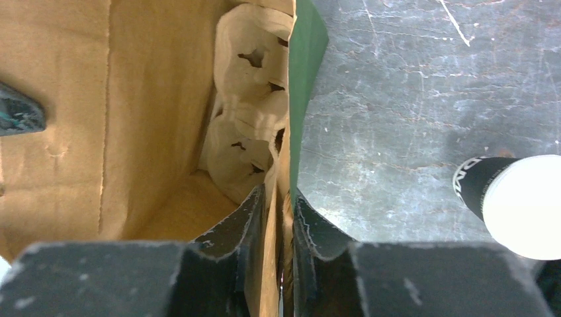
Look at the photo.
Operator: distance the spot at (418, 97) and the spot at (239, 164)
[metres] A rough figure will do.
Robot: around 0.23 meters
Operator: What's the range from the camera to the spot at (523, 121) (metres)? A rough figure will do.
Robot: around 0.33 meters
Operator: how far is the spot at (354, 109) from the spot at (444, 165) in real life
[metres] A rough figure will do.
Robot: around 0.13 meters
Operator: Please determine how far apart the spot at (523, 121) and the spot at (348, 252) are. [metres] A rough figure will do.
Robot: around 0.41 meters
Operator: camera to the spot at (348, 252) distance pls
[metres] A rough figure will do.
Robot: around 0.03 meters
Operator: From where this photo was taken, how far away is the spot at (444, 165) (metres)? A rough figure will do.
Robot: around 0.35 meters
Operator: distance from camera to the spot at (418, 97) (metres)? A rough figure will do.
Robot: around 0.34 meters
